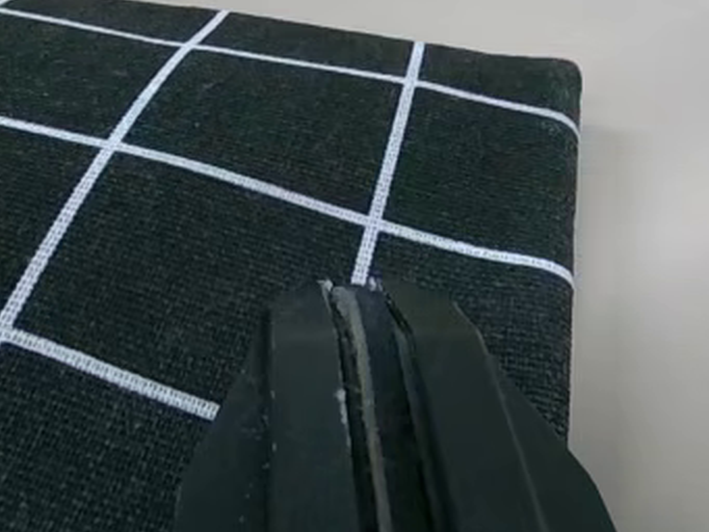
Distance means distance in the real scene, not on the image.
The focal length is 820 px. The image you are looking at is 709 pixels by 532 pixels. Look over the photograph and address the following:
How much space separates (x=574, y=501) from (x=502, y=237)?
0.060 m

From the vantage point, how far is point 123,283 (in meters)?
0.103

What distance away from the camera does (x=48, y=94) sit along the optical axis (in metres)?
0.129

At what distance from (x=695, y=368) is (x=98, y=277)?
3.34 inches

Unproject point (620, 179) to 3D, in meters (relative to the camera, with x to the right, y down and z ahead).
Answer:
(0.048, -0.016, 0.155)

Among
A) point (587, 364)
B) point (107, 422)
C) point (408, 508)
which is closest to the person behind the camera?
point (408, 508)

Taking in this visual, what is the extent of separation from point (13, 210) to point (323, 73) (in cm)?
6.0

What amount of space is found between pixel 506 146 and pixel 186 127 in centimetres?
5.2

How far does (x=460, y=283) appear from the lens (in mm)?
114

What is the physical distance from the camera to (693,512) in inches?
4.16

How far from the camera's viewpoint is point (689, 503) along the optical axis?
4.18 inches

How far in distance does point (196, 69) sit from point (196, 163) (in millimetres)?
27

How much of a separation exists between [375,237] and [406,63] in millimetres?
48

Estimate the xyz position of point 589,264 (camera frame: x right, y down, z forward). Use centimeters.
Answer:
(3.8, 0.0, 14.0)

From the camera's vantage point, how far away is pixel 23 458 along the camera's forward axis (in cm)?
8.6

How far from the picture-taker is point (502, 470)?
6.5 cm

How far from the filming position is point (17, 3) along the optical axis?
0.499ft

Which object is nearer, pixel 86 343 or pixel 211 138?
pixel 86 343

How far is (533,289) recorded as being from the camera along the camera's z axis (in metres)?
0.116

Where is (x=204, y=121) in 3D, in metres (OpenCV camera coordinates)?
(-0.024, -0.023, 0.129)

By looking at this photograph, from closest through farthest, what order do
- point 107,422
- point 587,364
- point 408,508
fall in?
point 408,508 < point 107,422 < point 587,364

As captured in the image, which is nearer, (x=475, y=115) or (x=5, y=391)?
(x=5, y=391)

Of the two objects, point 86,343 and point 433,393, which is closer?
point 433,393
